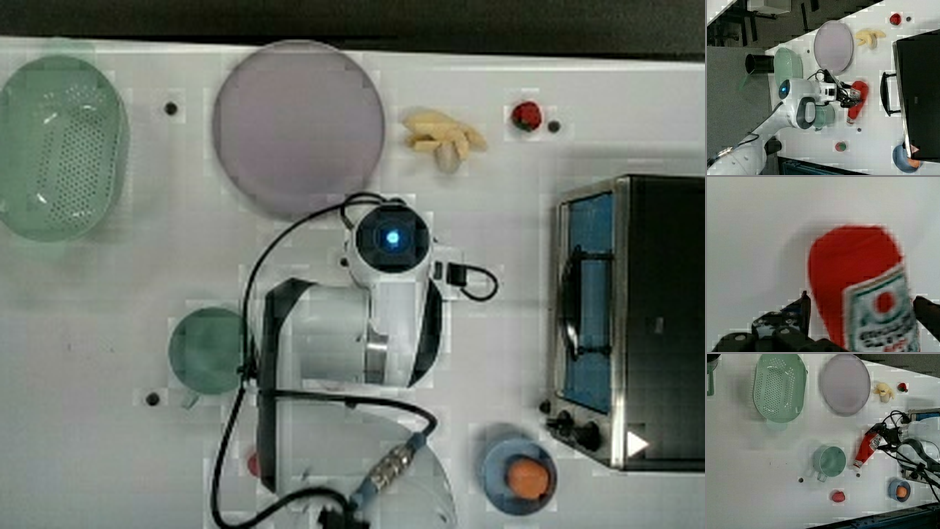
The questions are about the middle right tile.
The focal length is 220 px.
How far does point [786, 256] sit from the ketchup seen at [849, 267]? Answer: 5.9 cm.
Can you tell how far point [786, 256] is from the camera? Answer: 18.9 cm.
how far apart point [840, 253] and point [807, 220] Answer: 4.7 cm.
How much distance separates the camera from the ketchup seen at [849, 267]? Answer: 15.8 cm.
